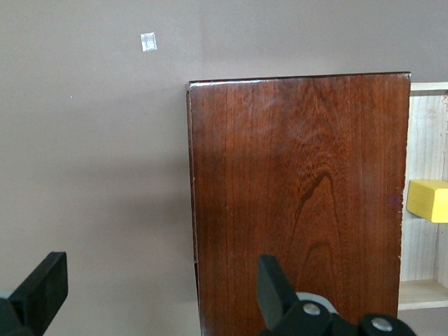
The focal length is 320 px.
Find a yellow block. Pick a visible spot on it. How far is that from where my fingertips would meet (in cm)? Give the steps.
Where the fingertips would meet: pixel (163, 261), depth ≈ 16.4 cm
Yellow block: pixel (428, 194), depth ≈ 44.5 cm
Ahead = object depth − fingertip depth = 44.5 − 16.4 = 28.1 cm
Right of the fingertips ≈ 35.1 cm
Down from the fingertips ≈ 1.5 cm
Distance = √(ahead² + right² + down²) = √(28.1² + 35.1² + 1.5²) = 45.0 cm
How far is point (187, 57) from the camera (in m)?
0.559
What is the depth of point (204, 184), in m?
0.377
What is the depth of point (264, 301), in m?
0.134
